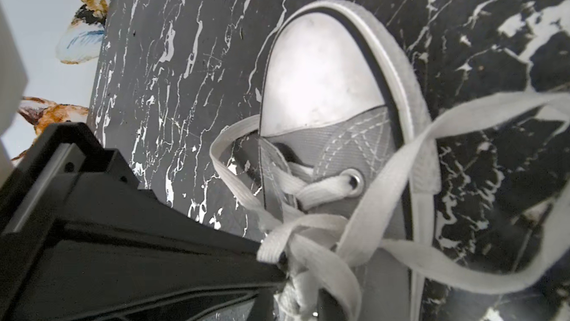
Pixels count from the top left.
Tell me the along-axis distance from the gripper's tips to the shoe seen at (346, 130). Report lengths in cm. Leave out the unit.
4
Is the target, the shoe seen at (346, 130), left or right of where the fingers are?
right
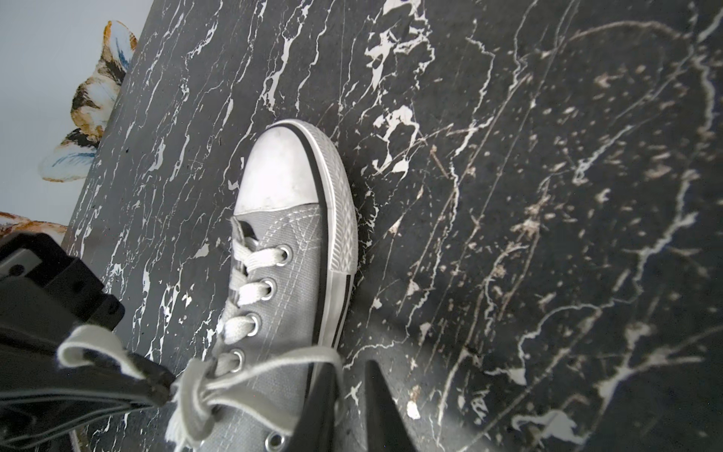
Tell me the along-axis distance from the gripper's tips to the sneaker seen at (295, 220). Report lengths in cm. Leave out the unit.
5
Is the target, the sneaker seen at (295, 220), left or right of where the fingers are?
left
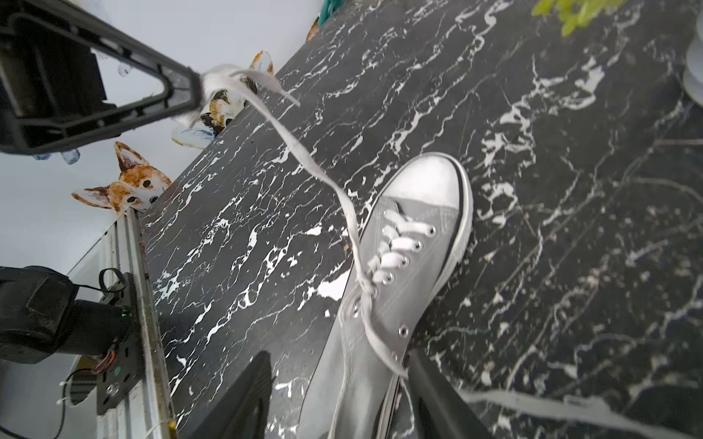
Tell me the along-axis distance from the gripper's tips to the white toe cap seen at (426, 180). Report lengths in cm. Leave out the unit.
15
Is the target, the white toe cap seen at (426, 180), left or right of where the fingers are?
right
